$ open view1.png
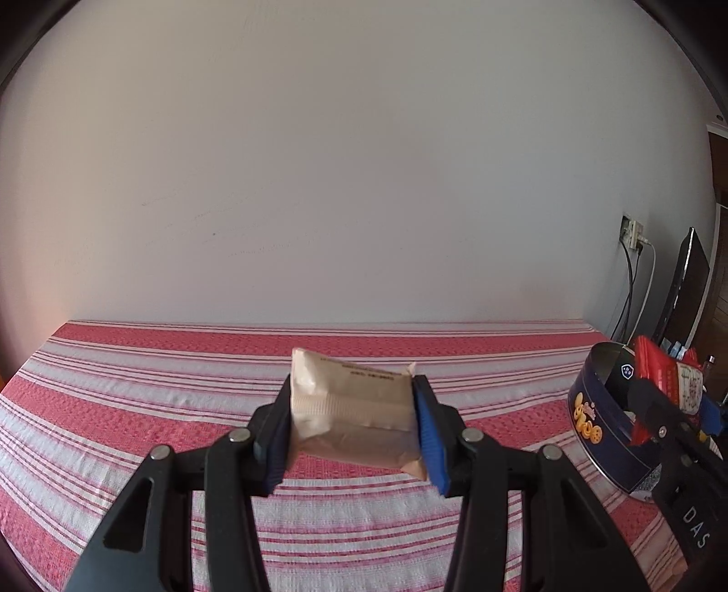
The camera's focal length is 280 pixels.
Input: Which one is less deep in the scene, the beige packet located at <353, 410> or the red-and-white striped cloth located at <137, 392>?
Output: The beige packet sits closer.
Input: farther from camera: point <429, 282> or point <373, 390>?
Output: Point <429, 282> is deeper.
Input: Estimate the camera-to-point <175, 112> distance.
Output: Around 25.8 centimetres.
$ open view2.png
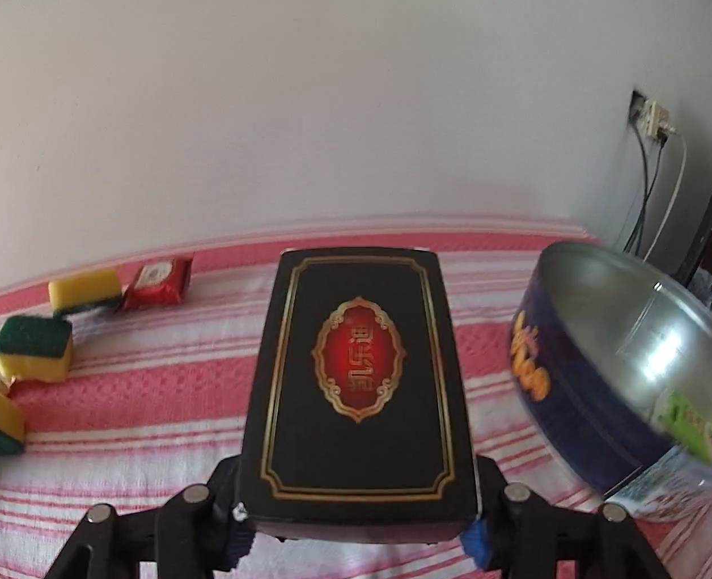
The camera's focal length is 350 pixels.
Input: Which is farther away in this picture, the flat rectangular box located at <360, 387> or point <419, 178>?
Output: Point <419, 178> is farther.
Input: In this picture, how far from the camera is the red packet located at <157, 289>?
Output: Its depth is about 25.3 centimetres.
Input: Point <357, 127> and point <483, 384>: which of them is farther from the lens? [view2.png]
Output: Point <357, 127>, I'd say.
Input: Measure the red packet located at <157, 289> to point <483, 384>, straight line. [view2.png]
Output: roughly 26.1 centimetres
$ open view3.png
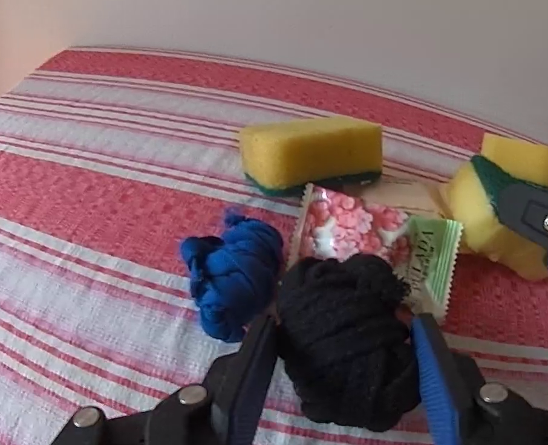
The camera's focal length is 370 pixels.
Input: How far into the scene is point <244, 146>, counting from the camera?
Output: It's about 18.8 centimetres away.
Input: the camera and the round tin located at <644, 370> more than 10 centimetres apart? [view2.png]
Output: yes
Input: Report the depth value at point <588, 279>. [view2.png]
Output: The depth is 30.3 centimetres.
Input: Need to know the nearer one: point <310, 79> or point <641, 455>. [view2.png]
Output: Should be point <641, 455>.
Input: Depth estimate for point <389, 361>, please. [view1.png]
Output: 35.9 centimetres.
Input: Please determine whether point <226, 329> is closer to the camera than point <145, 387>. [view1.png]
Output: no
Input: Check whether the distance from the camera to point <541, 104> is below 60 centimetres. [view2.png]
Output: yes
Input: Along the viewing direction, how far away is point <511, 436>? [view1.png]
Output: Point <511, 436> sits about 24.4 centimetres away.
